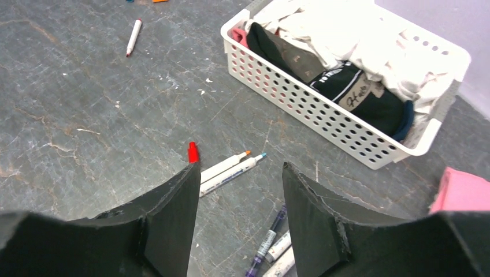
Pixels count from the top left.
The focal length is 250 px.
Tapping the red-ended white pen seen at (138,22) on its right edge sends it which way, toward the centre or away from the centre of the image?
away from the centre

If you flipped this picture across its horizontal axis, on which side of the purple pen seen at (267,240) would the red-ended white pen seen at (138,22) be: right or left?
left

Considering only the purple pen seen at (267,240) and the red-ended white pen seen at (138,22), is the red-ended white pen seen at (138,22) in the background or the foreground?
the background

